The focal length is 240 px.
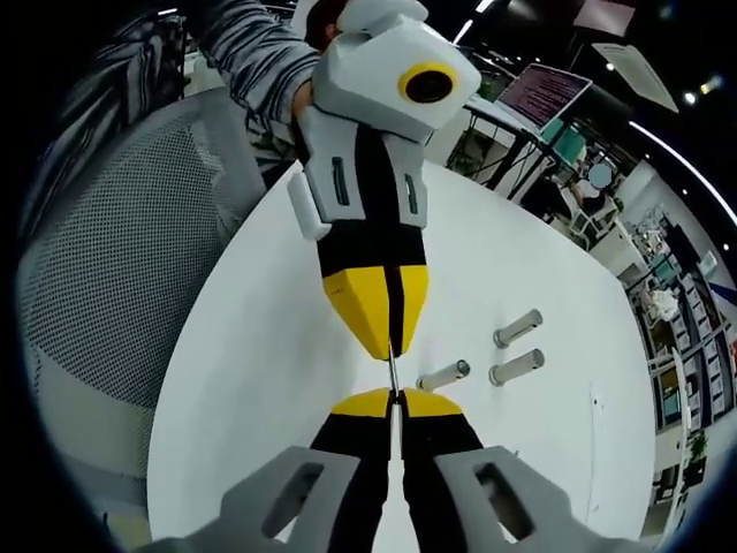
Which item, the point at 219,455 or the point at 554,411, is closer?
the point at 219,455

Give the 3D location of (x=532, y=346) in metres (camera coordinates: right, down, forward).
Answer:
(0.207, 0.090, 0.284)

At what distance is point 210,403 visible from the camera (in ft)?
0.463

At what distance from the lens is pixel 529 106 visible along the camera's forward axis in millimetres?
447

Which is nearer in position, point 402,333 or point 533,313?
point 402,333

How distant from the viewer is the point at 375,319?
0.107 m

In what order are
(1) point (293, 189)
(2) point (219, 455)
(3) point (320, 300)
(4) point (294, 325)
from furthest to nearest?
(3) point (320, 300)
(4) point (294, 325)
(2) point (219, 455)
(1) point (293, 189)

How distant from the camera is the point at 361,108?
0.325 ft

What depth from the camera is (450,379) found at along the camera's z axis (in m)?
0.171

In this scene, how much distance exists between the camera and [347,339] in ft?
0.707

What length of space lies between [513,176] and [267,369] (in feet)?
6.882

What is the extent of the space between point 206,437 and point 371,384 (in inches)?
6.06

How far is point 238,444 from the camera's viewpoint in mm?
133

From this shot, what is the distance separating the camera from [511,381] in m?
0.242

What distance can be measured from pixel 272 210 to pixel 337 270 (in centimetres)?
22.5

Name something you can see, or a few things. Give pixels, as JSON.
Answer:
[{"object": "cotter pin", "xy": [392, 371]}]

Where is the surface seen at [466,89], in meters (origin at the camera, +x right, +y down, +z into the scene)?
(0.042, -0.097, 0.089)

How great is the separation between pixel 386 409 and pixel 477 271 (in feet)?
0.930
